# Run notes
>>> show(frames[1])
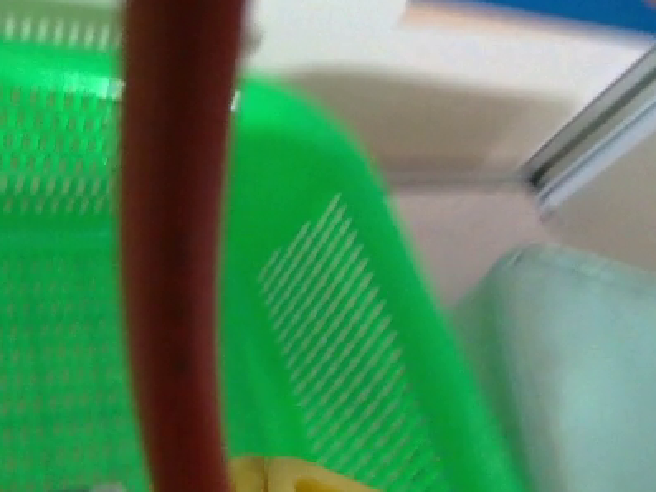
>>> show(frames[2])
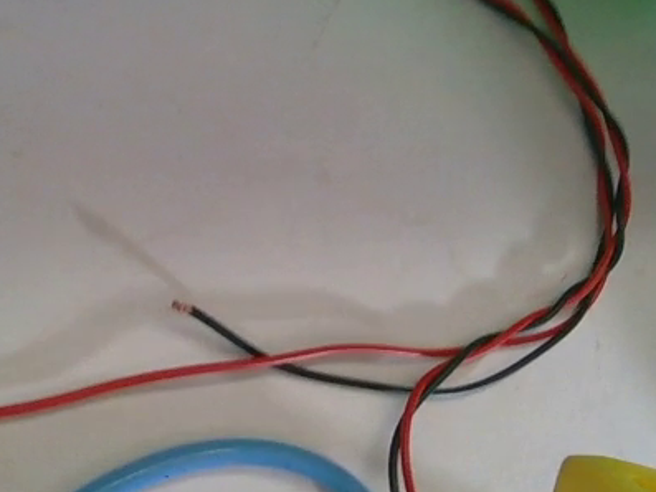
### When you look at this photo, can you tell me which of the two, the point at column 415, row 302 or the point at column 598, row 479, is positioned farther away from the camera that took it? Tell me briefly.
The point at column 415, row 302.

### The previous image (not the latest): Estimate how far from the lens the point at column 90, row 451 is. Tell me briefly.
About 26.8 cm.

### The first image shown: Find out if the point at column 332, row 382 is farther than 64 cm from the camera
No.

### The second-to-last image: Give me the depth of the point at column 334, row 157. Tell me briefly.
31.4 cm or so.

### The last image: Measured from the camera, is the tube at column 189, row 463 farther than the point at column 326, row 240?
No.

